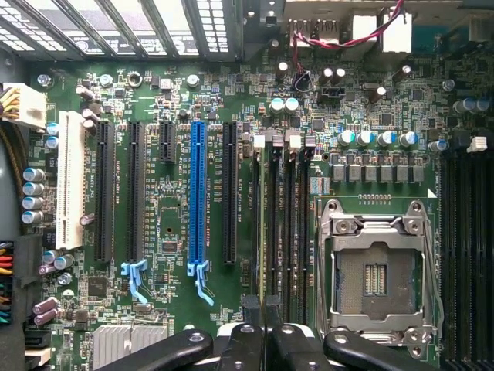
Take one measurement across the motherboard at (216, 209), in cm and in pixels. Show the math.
True size ≈ 27.1 cm
Endpoints: (28, 212), (440, 207)
Size in pixels = √((440 - 28)² + (212 - 207)²) = 412 px
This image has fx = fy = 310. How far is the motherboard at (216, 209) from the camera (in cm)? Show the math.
Depth = focal length · true size / size in pixels = 310 · 27.1 / 412 = 20.4 cm
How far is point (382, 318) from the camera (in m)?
0.197
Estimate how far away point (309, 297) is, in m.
0.198
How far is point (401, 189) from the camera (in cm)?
20.2
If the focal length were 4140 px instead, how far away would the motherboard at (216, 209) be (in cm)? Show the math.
Depth = focal length · true size / size in pixels = 4140 · 27.1 / 412 = 272.3 cm
